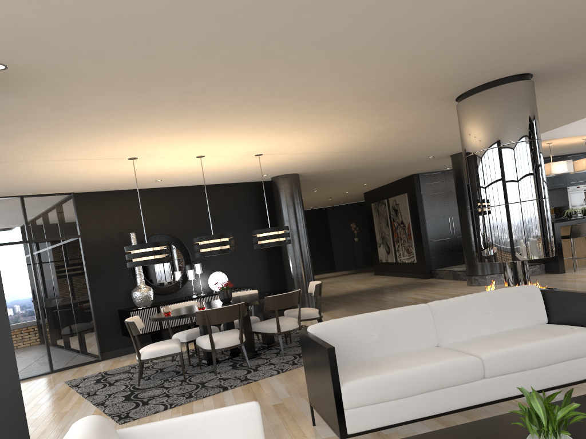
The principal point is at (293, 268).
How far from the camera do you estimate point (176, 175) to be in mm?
7900

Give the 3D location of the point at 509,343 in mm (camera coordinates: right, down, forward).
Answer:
(1485, 518, 3465)

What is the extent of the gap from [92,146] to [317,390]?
11.8 ft

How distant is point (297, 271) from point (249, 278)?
942 mm

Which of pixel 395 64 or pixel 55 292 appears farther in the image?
pixel 55 292

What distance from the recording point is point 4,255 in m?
7.45

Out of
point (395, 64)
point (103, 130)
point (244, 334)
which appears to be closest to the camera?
point (395, 64)

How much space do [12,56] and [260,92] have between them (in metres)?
1.95

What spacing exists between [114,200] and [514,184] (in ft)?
20.2

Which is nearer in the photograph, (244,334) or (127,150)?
(127,150)

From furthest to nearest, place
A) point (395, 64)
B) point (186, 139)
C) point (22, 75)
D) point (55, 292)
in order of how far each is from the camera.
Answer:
point (55, 292) > point (186, 139) > point (395, 64) > point (22, 75)

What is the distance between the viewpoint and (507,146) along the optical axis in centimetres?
508

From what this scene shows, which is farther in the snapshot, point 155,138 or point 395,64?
point 155,138

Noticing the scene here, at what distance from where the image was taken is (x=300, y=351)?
6558 mm

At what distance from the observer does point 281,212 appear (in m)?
9.62

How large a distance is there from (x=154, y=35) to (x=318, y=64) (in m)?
1.36

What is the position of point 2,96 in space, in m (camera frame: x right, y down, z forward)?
(-2.05, -1.21, 3.56)

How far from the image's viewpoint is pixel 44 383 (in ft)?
23.1

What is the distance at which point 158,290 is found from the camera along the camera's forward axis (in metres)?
8.70

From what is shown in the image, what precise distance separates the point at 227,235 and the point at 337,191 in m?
8.71

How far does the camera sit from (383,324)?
3776 millimetres

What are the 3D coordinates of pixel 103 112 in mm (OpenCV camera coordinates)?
(-1598, -1307, 4256)

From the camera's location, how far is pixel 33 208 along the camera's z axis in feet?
25.3
